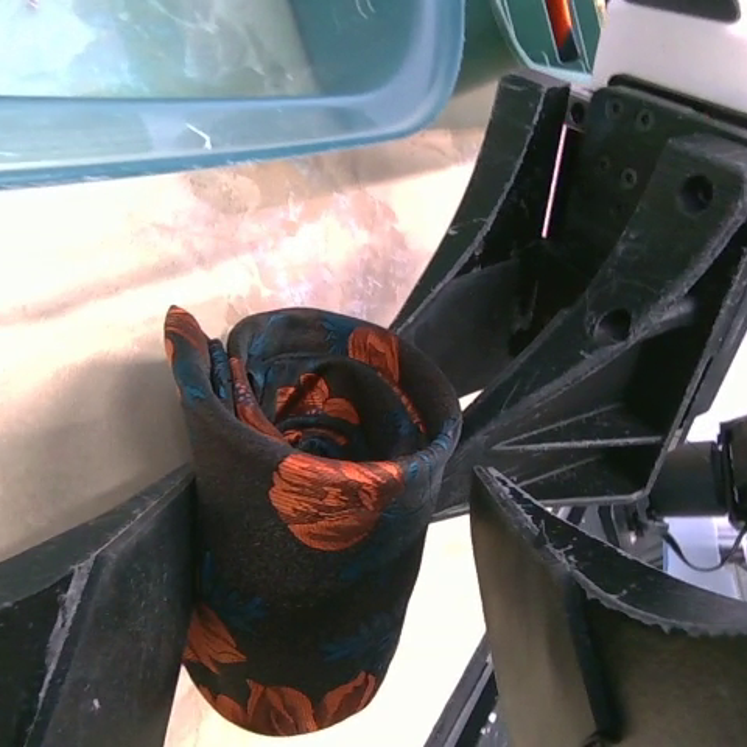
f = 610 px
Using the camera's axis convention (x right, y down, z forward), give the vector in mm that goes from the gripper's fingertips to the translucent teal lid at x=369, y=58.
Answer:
(7, -120, 31)
